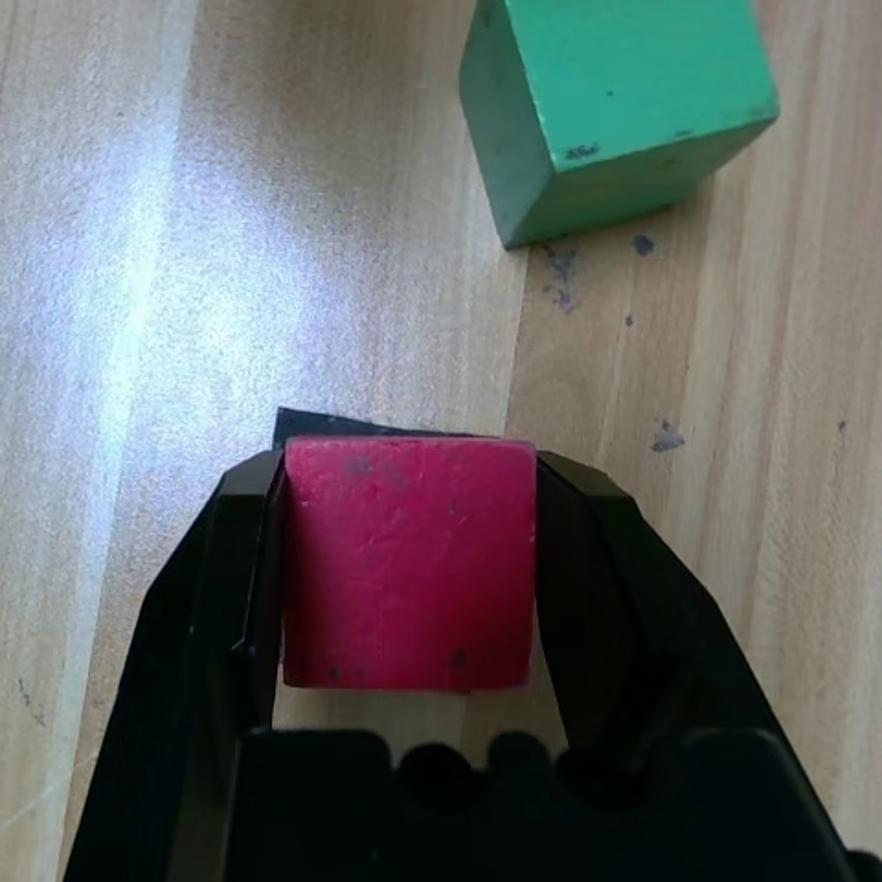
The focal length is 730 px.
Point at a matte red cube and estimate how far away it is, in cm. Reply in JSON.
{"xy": [408, 568], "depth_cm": 11.6}
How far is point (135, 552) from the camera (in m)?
0.154
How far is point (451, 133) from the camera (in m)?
0.153
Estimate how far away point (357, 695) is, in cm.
15.3
